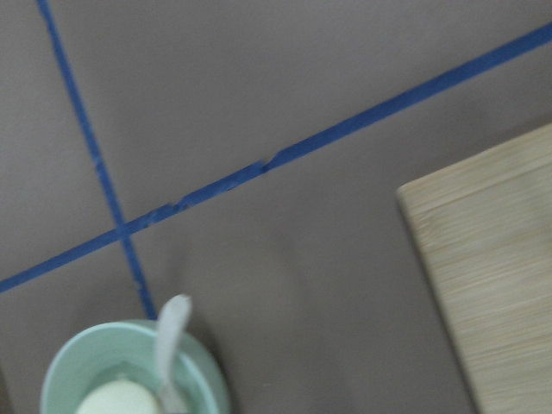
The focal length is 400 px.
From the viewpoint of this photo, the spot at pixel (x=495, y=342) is 230 mm away.
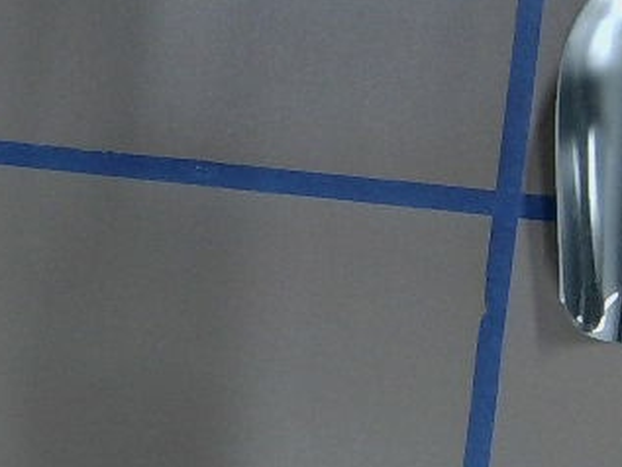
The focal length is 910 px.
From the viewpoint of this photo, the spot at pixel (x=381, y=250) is 366 mm away.
